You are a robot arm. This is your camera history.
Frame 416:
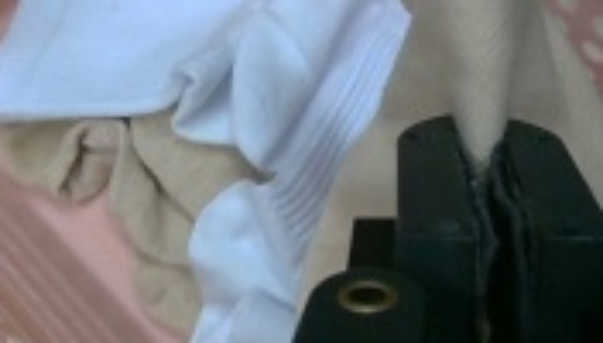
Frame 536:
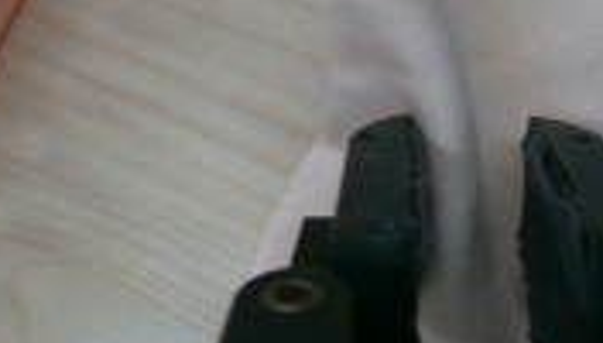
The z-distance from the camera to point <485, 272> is 118mm.
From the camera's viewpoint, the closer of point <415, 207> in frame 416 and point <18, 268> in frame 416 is point <415, 207> in frame 416.
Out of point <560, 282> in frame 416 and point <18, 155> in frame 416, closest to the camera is point <560, 282> in frame 416.
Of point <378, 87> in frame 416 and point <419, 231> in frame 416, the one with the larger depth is point <378, 87> in frame 416.
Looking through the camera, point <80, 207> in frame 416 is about 285mm away.
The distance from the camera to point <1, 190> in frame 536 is 162mm.
